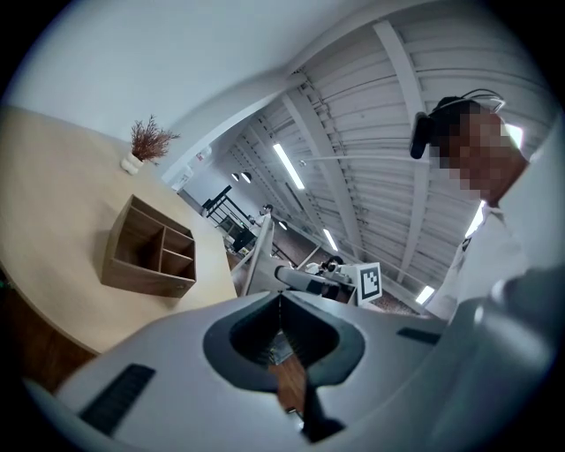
distance camera point (164, 259)
Roughly is fine. Write numbers in words.
Twenty-three centimetres.

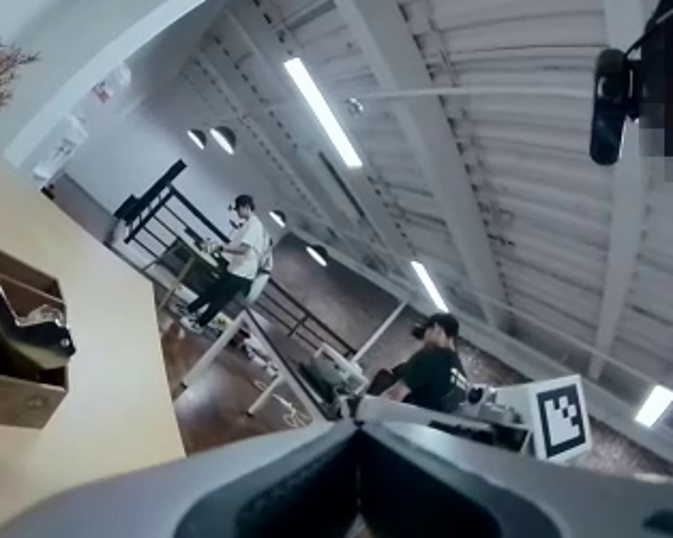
distance camera point (69, 299)
Roughly is fine. Write numbers in words.
Fifty-four centimetres.

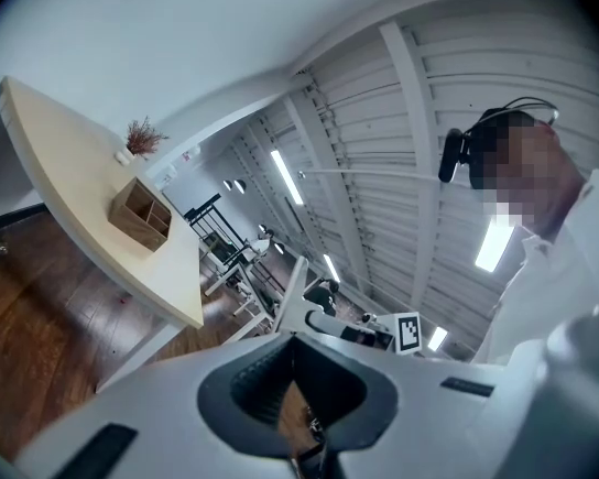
distance camera point (225, 297)
Roughly is fine. Write numbers in words.
Two hundred sixty-eight centimetres.

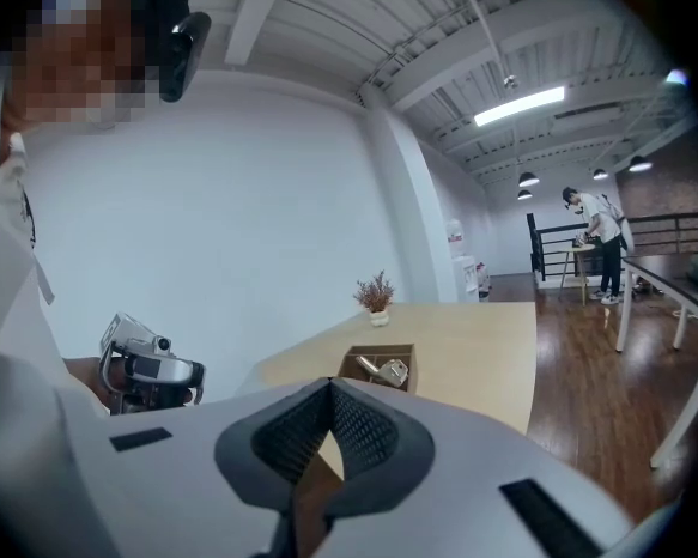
distance camera point (316, 189)
Roughly is fine. Write numbers in words.
One hundred nine centimetres.

